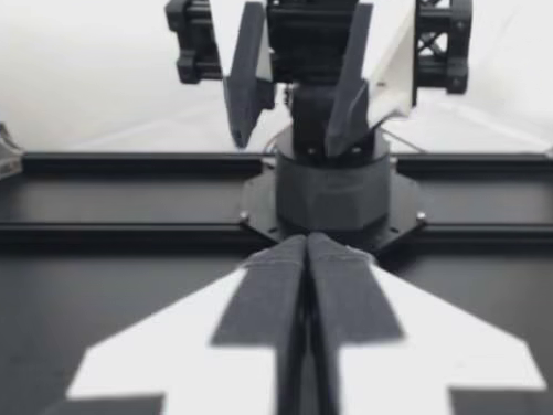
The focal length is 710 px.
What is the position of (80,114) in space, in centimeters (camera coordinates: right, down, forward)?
(-26.2, -12.5, 96.1)

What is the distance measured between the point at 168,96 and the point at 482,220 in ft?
1.58

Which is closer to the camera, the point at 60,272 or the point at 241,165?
the point at 60,272

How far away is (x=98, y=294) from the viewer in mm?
681

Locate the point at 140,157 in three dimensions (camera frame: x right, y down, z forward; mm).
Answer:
(-170, -63, 895)

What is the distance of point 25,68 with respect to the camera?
0.90 metres

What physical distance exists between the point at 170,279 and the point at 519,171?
45.9 centimetres

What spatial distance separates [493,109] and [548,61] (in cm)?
10.2

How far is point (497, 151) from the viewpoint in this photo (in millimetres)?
928

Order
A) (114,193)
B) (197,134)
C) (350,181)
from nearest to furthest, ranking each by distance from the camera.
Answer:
(350,181) → (114,193) → (197,134)

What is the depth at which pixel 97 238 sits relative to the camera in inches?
29.67

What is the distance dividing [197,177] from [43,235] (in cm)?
20.5

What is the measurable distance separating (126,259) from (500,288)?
37.5 cm

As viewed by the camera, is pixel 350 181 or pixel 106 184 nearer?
pixel 350 181

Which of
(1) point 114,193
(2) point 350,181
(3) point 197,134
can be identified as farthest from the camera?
(3) point 197,134

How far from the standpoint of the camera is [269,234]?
72.0 centimetres

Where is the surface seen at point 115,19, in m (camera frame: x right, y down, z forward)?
(-0.205, -0.241, 0.918)

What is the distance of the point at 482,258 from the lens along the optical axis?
2.336 ft

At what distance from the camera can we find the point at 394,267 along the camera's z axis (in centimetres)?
70.1

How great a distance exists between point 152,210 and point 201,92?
28.0 cm

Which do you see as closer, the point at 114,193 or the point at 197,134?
the point at 114,193

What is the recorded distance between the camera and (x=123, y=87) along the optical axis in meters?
0.97

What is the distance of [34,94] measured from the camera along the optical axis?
36.22 inches
